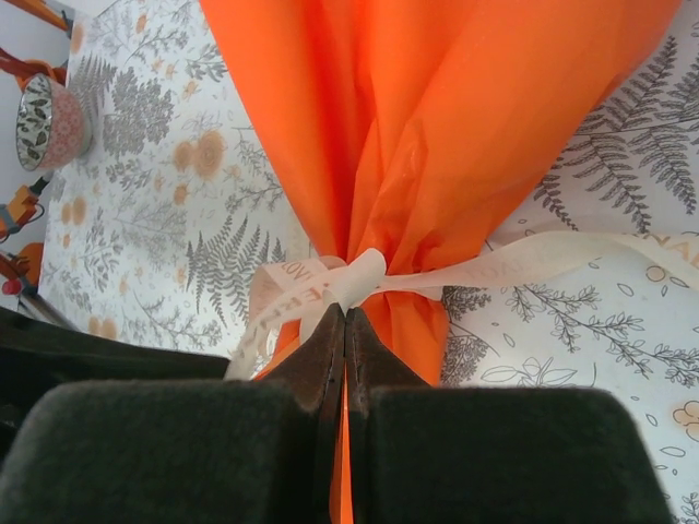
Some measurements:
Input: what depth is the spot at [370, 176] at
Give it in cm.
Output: 24.4 cm
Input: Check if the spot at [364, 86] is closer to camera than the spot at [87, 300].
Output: yes
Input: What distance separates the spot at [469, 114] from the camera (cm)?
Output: 17.8 cm
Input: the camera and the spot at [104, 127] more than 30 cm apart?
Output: yes
